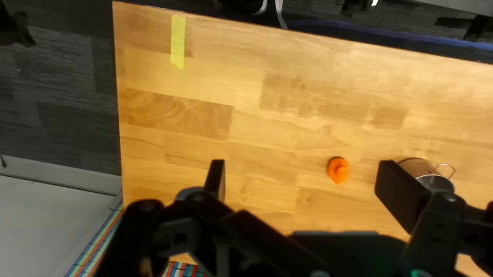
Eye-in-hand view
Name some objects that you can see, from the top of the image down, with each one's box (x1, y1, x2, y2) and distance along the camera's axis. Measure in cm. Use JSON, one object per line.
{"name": "yellow tape strip", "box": [170, 15, 186, 69], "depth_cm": 48.6}
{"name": "orange rubber duck", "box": [327, 157, 349, 184], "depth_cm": 55.4}

